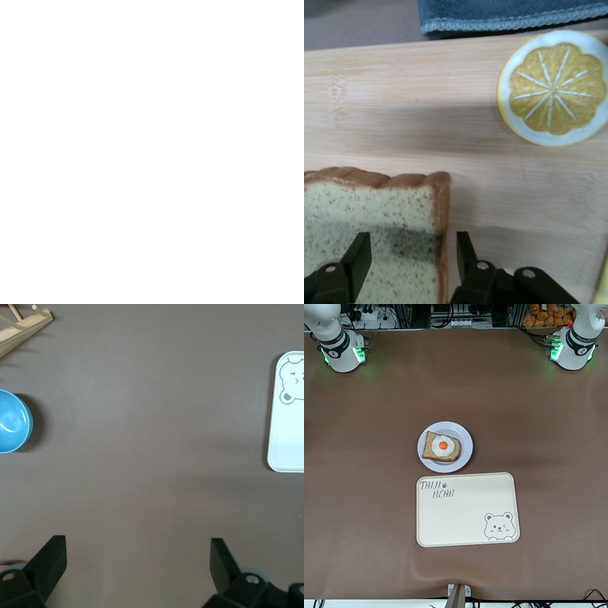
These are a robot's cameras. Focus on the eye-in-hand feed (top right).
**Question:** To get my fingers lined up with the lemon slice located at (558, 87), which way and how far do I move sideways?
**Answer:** Taken left-right from the claw, the lemon slice located at (558, 87) is located 0.078 metres to the right.

